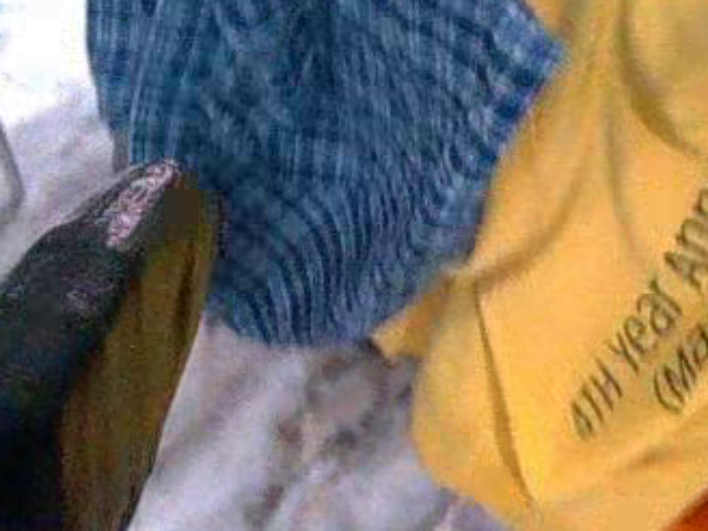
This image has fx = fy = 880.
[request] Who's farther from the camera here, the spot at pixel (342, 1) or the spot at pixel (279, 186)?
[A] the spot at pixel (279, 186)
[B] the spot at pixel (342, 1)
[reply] [A] the spot at pixel (279, 186)
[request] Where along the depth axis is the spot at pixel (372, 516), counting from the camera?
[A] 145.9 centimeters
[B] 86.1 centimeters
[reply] [B] 86.1 centimeters
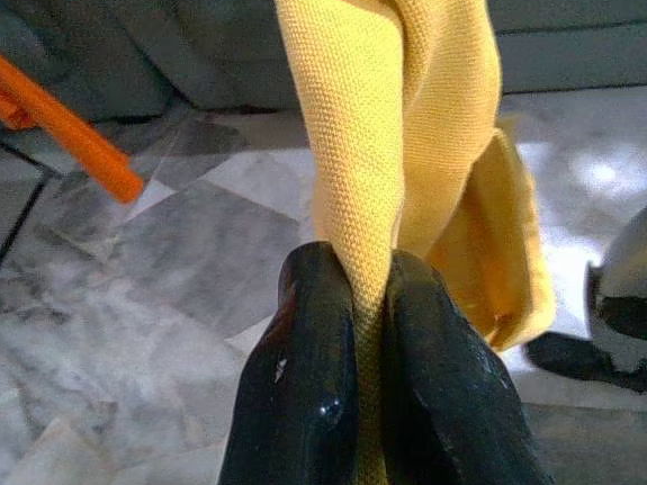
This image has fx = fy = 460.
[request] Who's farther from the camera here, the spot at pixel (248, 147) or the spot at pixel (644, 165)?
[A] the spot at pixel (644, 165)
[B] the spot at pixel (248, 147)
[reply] [B] the spot at pixel (248, 147)
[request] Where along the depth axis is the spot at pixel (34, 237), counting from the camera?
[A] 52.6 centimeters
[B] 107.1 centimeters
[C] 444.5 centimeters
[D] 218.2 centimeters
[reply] [B] 107.1 centimeters
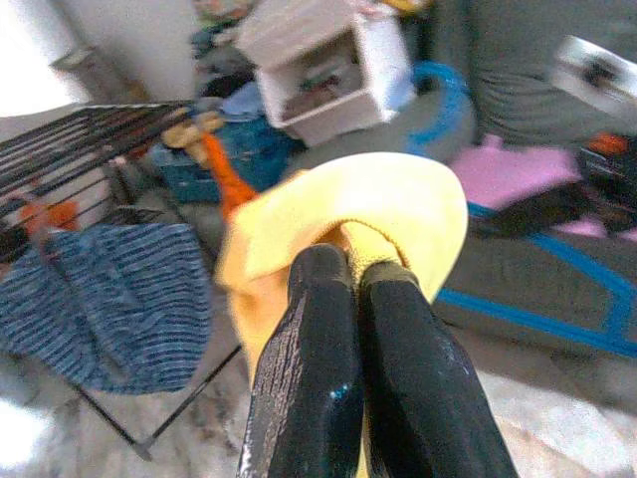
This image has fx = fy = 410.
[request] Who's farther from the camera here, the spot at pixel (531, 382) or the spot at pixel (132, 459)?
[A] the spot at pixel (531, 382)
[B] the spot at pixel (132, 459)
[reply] [B] the spot at pixel (132, 459)
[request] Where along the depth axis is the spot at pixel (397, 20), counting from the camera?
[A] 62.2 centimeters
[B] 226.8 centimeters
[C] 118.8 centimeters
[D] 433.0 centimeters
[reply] [C] 118.8 centimeters
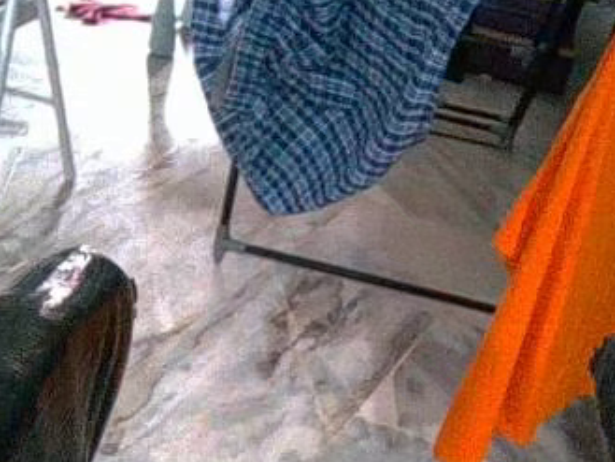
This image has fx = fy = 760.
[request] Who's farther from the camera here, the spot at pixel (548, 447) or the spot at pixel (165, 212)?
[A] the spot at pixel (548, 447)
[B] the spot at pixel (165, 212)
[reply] [B] the spot at pixel (165, 212)
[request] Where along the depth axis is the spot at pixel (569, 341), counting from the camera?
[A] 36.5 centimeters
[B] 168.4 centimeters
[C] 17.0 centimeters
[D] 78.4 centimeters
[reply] [D] 78.4 centimeters
